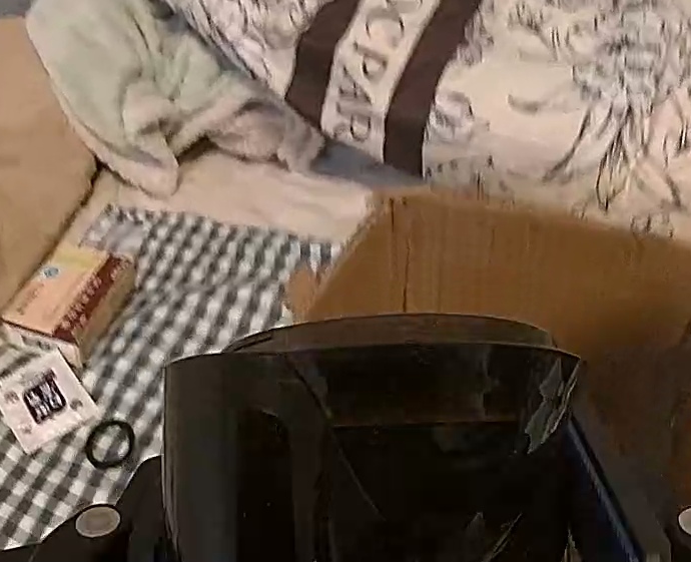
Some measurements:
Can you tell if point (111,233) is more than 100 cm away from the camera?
no
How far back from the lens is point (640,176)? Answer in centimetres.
49 cm
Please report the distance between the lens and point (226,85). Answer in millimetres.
604 mm
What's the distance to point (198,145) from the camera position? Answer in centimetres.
72 cm
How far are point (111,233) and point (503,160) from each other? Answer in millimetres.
365 mm
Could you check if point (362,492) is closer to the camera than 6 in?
yes
